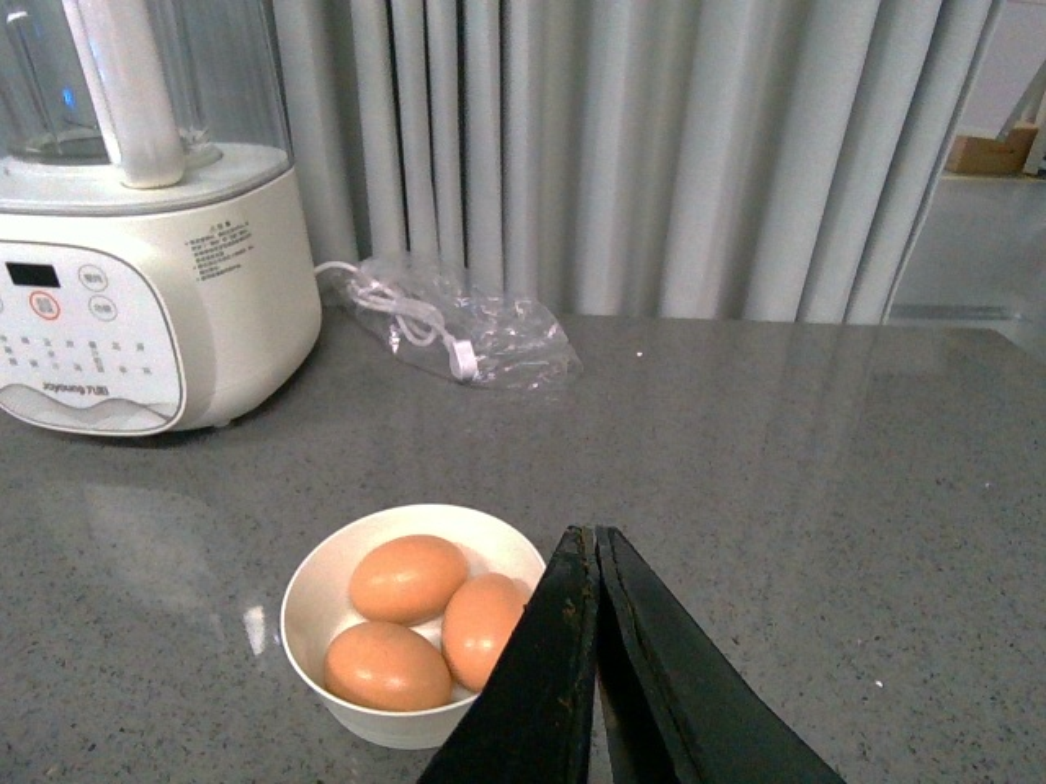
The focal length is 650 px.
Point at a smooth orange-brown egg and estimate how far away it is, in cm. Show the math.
Location: (379, 665)
Edges: (326, 661), (448, 672)
Apparent span = √((448 − 326)² + (672 − 661)²) = 122 px
True span ≈ 5.1 cm
Depth = focal length × true span / apparent span = 650 × 5.1 / 122 = 27.2 cm
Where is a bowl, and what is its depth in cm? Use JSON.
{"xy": [317, 611], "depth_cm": 30.1}
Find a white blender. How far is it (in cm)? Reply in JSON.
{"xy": [160, 298], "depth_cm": 37.9}
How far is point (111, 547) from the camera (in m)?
0.37
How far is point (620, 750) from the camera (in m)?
0.08
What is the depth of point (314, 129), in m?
0.59
